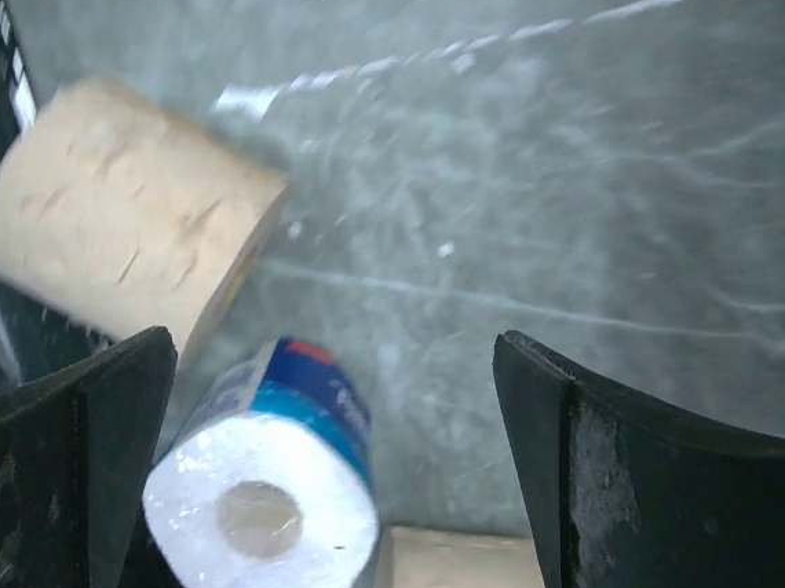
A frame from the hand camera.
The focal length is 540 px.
To be horizontally centred in the photo, the printed white roll near (263,518) would need to move right.
Shifting the tan roll near (121,218) onto where the printed white roll near (263,518) is means going, along the camera's axes, 59 mm to the right, 141 mm down and 20 mm forward.
